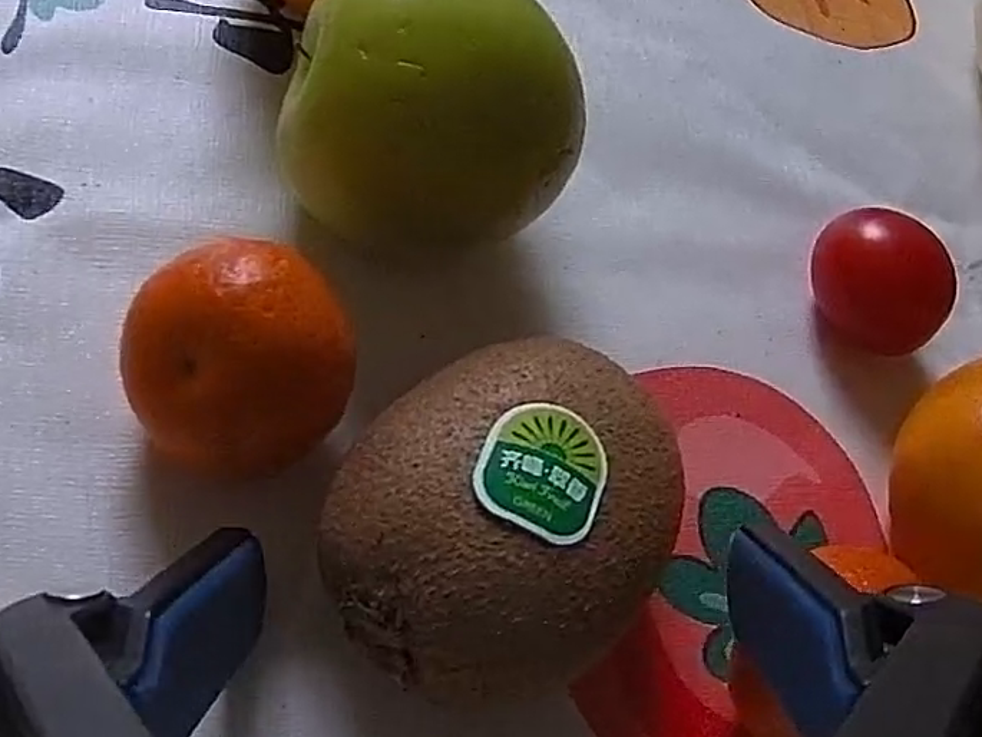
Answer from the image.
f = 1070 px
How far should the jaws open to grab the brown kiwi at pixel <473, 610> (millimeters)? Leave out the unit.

56

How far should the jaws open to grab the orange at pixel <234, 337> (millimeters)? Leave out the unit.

36

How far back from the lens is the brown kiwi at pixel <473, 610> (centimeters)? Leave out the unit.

14

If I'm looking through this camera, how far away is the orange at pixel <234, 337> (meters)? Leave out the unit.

0.15

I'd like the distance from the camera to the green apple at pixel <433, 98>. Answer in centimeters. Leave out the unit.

18

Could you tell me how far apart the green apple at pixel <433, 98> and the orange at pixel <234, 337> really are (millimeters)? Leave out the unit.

53

